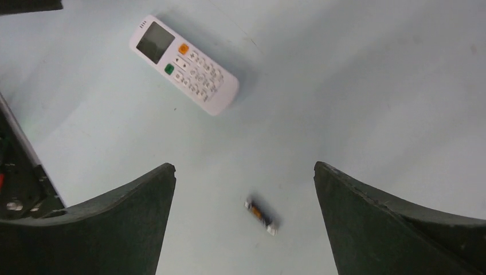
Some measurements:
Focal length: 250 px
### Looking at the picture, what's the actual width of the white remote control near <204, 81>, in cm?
About 4.5cm

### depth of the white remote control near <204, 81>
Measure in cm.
About 25.5cm

